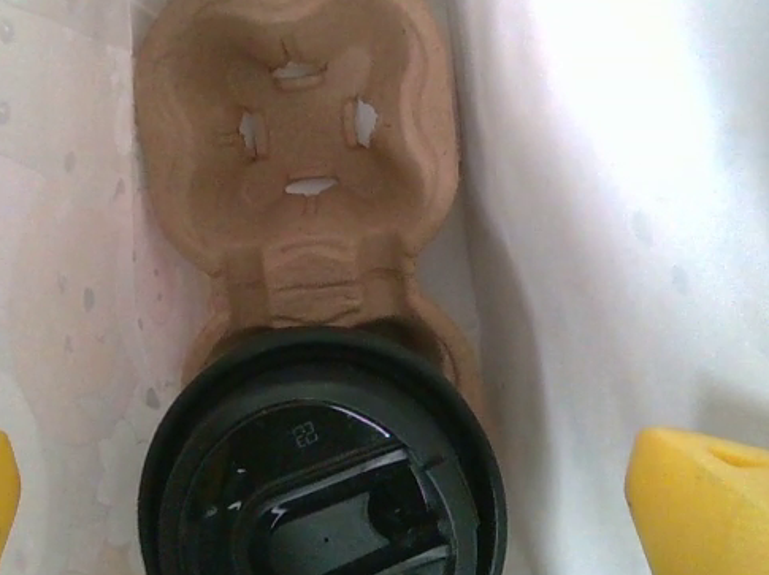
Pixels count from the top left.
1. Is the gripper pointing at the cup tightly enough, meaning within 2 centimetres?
no
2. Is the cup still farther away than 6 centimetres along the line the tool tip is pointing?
no
